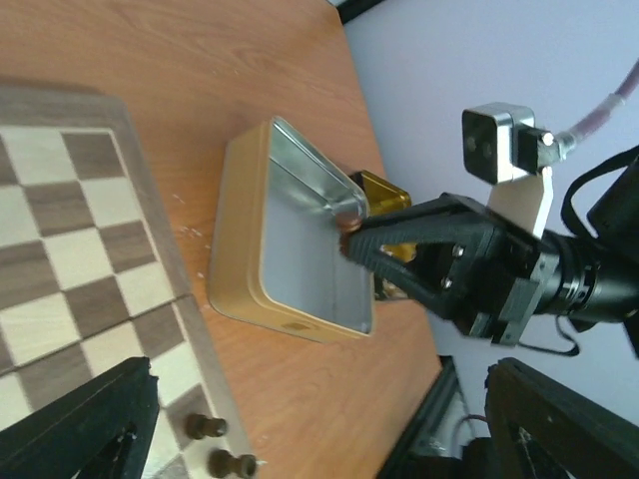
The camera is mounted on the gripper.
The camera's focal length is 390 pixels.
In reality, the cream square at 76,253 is 0.03 meters wide.
